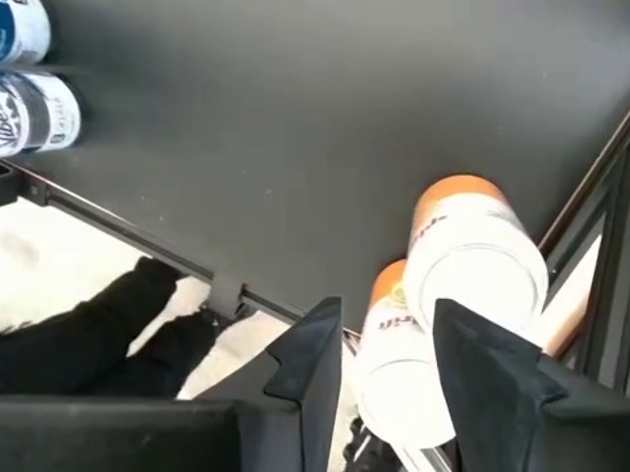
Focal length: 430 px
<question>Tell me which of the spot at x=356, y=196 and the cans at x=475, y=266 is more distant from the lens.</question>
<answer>the spot at x=356, y=196</answer>
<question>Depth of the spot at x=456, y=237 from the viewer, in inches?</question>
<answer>7.2 inches</answer>
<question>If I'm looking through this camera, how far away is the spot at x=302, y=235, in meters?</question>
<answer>0.330 meters</answer>
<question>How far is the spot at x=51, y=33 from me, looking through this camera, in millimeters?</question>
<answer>326 millimeters</answer>
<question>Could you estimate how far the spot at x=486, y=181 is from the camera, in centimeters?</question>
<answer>27.5 centimeters</answer>
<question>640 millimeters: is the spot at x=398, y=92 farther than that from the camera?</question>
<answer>no</answer>
